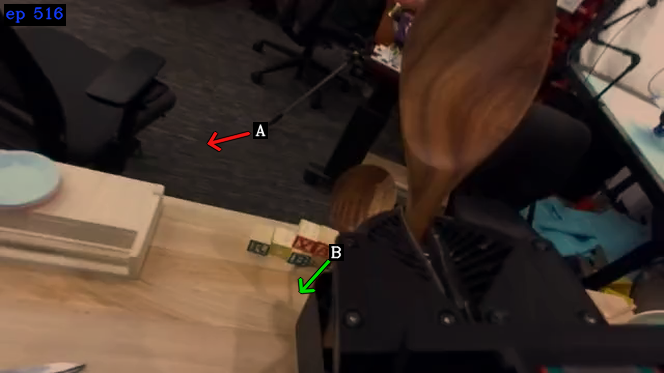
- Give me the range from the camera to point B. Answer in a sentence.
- The depth is 53 cm.
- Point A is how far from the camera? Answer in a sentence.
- I'd say 188 cm.
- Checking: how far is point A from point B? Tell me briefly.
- Looks like 151 cm.
